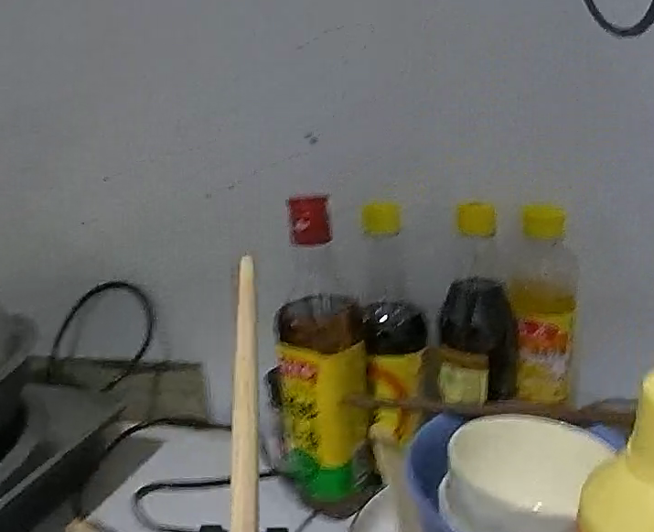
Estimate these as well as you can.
Question: What's the distance from my viewpoint to the surface at (x=36, y=468) (mm)?
Answer: ~408 mm.

Question: Give me the depth of the surface at (x=425, y=353). Measure in mm.
Answer: ~461 mm.

Question: What's the depth of the surface at (x=102, y=483) in this frame (mm)?
Answer: ~502 mm.

